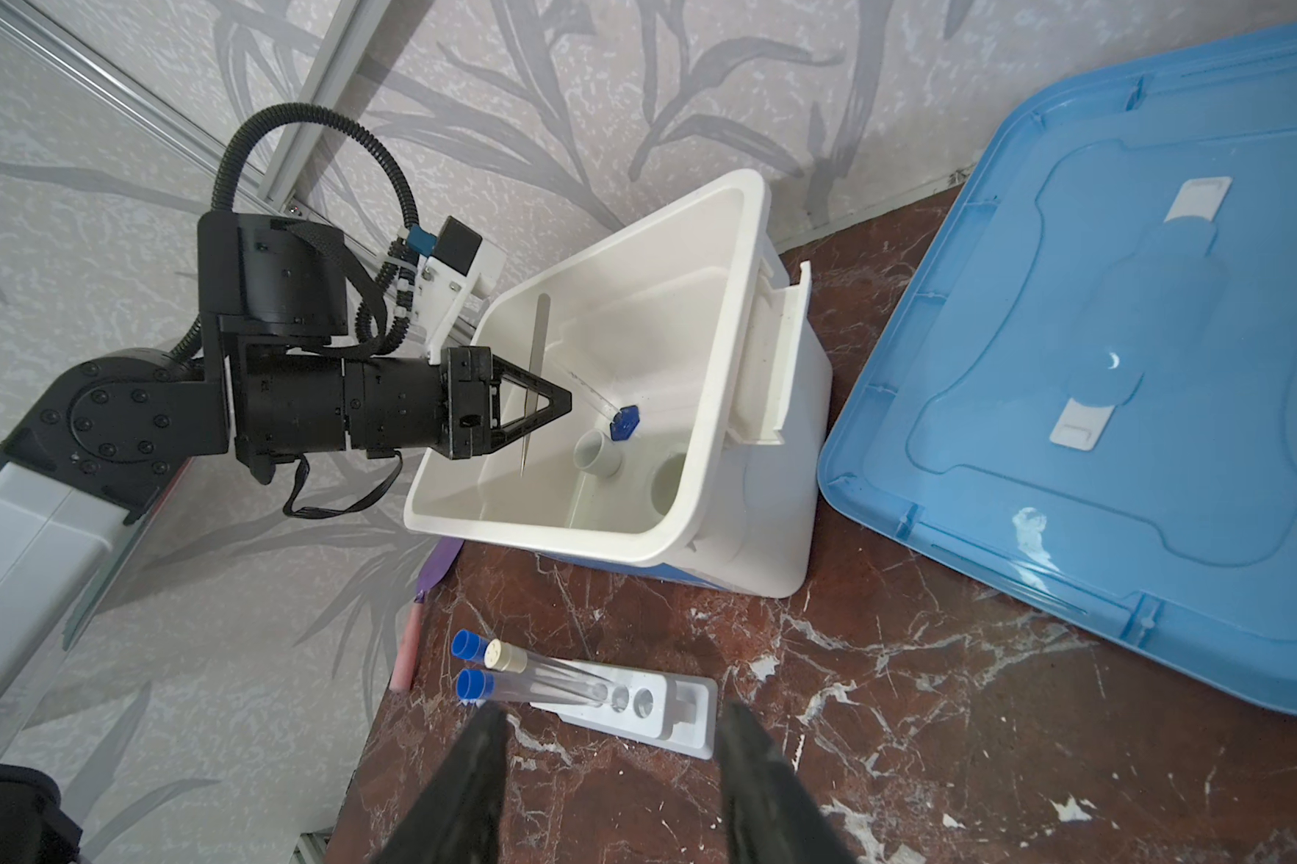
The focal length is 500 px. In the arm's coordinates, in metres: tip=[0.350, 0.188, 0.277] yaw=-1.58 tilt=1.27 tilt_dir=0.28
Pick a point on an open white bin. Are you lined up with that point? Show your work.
Open white bin: at (765, 486)
Spot straight below the gripper: (967, 814)
Gap right in the picture ≈ -0.023 m
Gap up in the picture ≈ 0.146 m
Picture right, in the arm's axes = (cos(yaw), sin(yaw)) = (cos(-1.58), sin(-1.58)) = (-0.009, -1.000)
Picture up, in the arm's axes = (-sin(yaw), cos(yaw)) = (1.000, -0.009)
Move = gap right * picture right + gap up * picture up = -0.023 * (-0.009, -1.000) + 0.146 * (1.000, -0.009) = (0.146, 0.022) m
Target = tip + move = (0.350, 0.188) + (0.146, 0.022) = (0.496, 0.210) m
Distance to move = sqrt(0.146^2 + 0.022^2) = 0.148 m
Lined up (within 0.02 m)? 0.148 >= 0.02, so no
